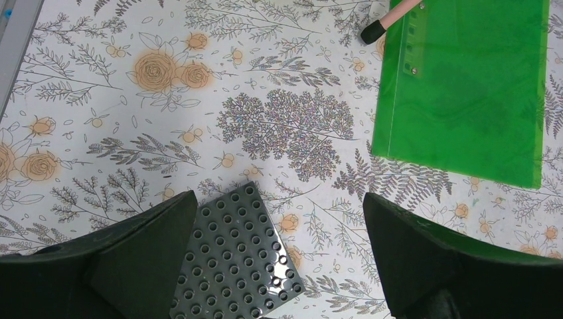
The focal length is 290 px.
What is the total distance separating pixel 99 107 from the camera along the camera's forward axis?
28.4 centimetres

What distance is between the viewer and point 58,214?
26.8cm

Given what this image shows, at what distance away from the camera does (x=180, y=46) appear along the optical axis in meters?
0.305

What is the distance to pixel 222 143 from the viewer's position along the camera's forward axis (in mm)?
304

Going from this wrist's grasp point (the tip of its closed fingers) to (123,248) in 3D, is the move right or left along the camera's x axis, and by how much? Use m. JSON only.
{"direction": "left", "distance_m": 0.043}

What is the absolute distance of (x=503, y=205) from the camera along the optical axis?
0.365 meters

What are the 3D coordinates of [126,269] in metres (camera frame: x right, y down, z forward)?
(-0.046, 0.031, 0.083)

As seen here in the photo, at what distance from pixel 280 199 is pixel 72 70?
248 millimetres

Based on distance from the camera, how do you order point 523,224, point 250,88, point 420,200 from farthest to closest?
point 523,224 > point 420,200 > point 250,88

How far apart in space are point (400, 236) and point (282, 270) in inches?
8.41

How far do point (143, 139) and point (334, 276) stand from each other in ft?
0.818

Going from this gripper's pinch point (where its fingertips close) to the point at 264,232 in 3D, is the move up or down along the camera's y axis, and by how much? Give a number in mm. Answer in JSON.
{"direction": "down", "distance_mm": 53}

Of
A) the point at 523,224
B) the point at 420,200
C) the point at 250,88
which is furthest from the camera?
the point at 523,224

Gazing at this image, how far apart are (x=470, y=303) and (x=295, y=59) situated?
12.04 inches

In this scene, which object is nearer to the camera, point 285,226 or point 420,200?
point 285,226

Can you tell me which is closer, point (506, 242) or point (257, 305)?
point (257, 305)

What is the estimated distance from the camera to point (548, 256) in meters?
0.371

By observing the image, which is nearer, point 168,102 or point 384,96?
point 168,102

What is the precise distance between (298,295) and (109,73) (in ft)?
0.983

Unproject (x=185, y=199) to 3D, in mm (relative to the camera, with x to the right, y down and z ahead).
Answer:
(-45, 17, 132)

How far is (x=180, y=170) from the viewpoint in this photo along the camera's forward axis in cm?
29.3

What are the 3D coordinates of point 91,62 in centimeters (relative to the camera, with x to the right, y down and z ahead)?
(-19.5, -10.1, 28.7)

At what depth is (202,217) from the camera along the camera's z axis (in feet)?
0.930

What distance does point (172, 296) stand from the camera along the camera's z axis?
0.118 meters

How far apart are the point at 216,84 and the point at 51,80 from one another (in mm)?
159

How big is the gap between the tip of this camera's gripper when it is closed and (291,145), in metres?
0.173

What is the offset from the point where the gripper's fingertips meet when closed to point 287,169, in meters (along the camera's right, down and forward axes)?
(0.007, -0.011, 0.165)
